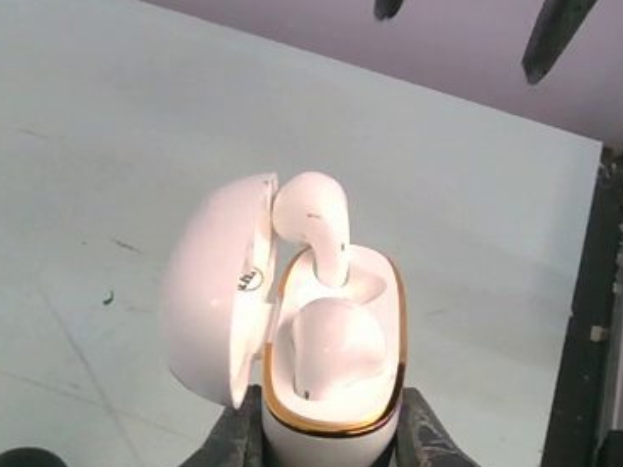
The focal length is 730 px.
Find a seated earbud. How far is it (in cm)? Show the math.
Location: (338, 338)
Endpoints: (337, 297), (341, 390)
Size in pixels = √((341 - 337)² + (390 - 297)²) = 93 px
Actual size ≈ 1.5 cm
Distance from the camera = focal length × actual size / size in pixels = 730 × 1.5 / 93 = 11.8 cm
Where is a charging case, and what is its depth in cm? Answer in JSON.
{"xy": [228, 311], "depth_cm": 10.3}
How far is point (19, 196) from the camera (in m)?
0.462
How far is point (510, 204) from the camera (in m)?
0.540
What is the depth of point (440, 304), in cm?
44.8
